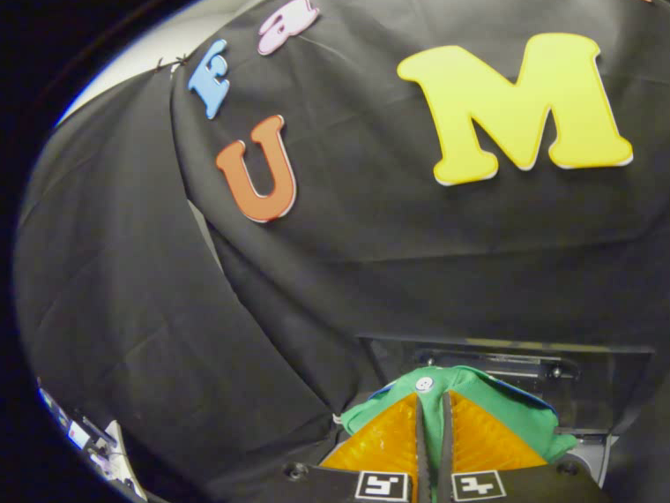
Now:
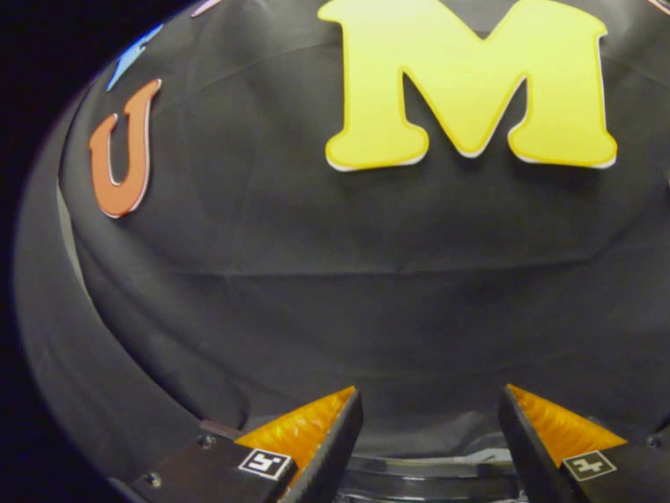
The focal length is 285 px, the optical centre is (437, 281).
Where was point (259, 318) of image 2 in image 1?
[386, 293]
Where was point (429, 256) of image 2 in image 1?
[512, 240]
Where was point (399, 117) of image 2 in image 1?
[476, 147]
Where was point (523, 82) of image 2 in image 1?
[549, 112]
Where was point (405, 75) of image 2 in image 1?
[472, 118]
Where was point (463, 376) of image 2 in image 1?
[547, 342]
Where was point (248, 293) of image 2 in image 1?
[379, 274]
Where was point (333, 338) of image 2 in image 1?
[445, 307]
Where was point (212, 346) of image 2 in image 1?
[340, 321]
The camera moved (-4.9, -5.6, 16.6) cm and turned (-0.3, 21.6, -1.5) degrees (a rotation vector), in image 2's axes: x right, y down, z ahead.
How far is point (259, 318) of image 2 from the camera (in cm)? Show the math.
In image 1: (386, 293)
Lens distortion: too large to triangulate
Estimated depth ≈ 46.8 cm
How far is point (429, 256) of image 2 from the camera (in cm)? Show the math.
In image 1: (512, 240)
Lens distortion: too large to triangulate
Estimated depth ≈ 40.2 cm
